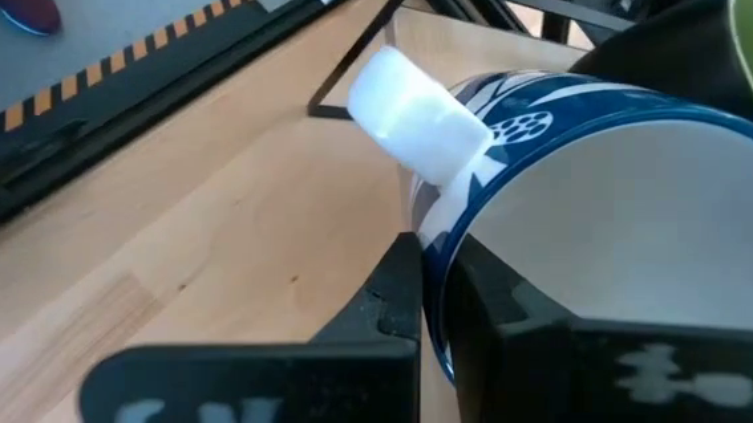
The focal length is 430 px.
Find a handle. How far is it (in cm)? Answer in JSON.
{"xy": [420, 123], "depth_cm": 9.1}
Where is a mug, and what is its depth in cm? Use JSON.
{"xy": [715, 53], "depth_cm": 15.6}
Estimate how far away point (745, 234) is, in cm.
10.5
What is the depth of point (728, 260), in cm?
11.0
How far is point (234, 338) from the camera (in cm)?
29.2
